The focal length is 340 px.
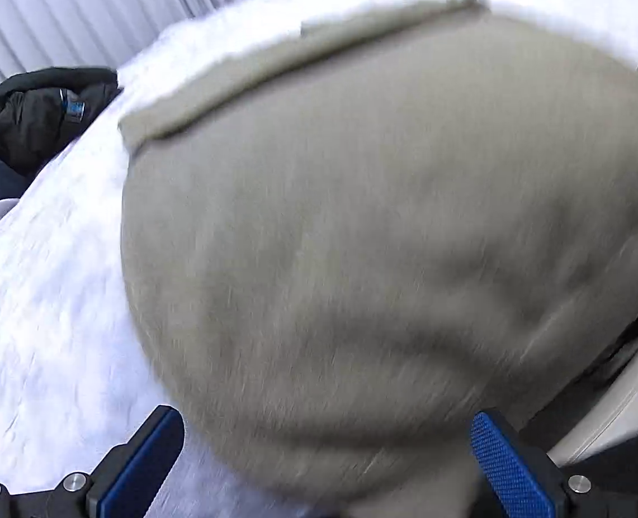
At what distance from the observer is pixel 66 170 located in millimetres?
419

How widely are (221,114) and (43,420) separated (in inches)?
9.24

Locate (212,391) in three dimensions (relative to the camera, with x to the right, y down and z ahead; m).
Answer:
(-0.039, 0.047, 0.114)

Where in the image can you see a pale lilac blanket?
(20,353)

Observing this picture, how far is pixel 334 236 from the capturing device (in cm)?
13.3

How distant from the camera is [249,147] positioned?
185 millimetres

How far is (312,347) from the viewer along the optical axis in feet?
0.37

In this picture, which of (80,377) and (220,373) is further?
(80,377)

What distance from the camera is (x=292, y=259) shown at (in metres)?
0.13

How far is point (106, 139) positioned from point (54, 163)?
0.22 metres

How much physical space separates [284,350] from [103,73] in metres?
0.84

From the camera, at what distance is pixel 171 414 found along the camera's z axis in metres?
0.09

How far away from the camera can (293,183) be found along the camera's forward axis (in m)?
0.15

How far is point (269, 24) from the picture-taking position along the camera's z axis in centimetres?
54.1

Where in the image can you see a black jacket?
(37,113)

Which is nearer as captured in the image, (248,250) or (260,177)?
(248,250)

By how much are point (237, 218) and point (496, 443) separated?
0.440ft

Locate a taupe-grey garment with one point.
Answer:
[378, 241]

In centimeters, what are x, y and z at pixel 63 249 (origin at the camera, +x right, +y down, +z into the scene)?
(-20.4, -1.6, 22.3)

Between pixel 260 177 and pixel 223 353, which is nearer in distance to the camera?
pixel 223 353
